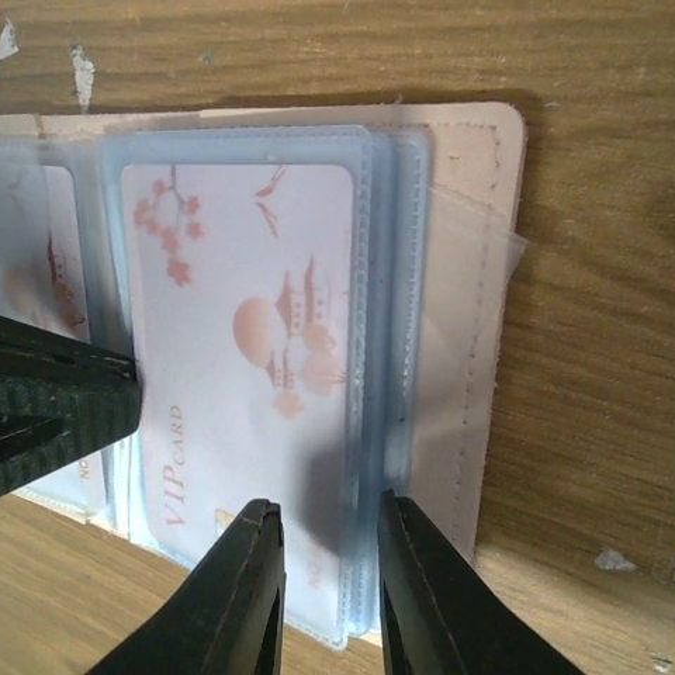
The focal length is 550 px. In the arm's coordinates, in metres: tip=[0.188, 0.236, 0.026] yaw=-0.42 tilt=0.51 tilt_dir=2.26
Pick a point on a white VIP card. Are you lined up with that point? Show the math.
White VIP card: at (239, 246)
Spot straight below the gripper: (341, 516)
Gap right in the picture ≈ -0.019 m
Gap up in the picture ≈ 0.047 m
Picture right, in the arm's axes = (cos(yaw), sin(yaw)) = (cos(-0.42), sin(-0.42)) = (0.913, -0.408)
Picture up, in the arm's axes = (-sin(yaw), cos(yaw)) = (0.408, 0.913)
Move = gap right × picture right + gap up × picture up = -0.019 × (0.913, -0.408) + 0.047 × (0.408, 0.913) = (0.002, 0.051) m
Goal = tip + move = (0.188, 0.236) + (0.002, 0.051) = (0.190, 0.287) m
Length of the move = √(0.002² + 0.051²) = 0.051 m
Lined up (within 0.02 m)? 0.051 ≥ 0.02, so no
